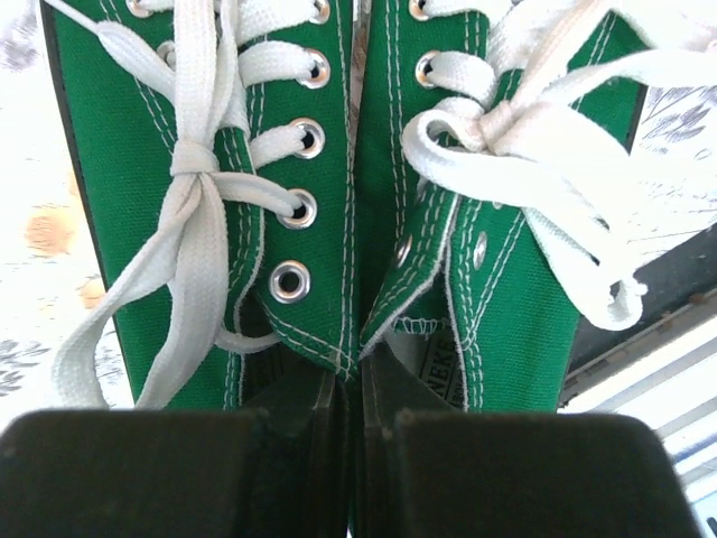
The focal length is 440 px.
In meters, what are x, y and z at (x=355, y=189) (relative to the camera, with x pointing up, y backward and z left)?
(0.022, -0.113, 0.001)

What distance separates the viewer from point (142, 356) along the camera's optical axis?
113 millimetres

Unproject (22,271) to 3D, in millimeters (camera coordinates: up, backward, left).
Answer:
(2, -221, 174)

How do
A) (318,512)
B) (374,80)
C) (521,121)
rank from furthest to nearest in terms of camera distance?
(374,80) → (521,121) → (318,512)

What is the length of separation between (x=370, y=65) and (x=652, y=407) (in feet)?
0.76

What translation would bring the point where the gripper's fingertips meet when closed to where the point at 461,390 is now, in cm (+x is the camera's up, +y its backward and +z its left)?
(-1.2, 3.4, -3.0)

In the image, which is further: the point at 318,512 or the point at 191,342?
the point at 191,342

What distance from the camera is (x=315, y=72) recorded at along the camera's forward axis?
104mm

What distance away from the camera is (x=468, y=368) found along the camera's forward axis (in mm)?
112

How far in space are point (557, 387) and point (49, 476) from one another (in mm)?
128

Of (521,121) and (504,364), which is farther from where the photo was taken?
(504,364)

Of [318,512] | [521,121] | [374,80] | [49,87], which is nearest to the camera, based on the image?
[318,512]

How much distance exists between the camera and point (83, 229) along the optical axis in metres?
0.22

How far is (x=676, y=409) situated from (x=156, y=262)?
0.26 m

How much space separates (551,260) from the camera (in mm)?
115

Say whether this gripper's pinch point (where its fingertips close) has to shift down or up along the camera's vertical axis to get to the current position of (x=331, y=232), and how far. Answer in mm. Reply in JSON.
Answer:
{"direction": "up", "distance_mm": 28}

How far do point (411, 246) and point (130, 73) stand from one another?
7.9cm

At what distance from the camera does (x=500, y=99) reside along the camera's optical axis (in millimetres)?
100

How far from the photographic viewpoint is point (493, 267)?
110 millimetres

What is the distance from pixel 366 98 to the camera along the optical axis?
0.362 feet

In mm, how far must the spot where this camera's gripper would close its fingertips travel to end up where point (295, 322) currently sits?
54

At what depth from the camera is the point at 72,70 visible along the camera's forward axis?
0.348 feet

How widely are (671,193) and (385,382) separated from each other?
7.72 inches

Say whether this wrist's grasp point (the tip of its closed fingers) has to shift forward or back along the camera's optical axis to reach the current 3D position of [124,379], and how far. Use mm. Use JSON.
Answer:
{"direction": "forward", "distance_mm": 82}

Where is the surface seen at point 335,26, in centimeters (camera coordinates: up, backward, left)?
(6.1, -10.5, 0.6)
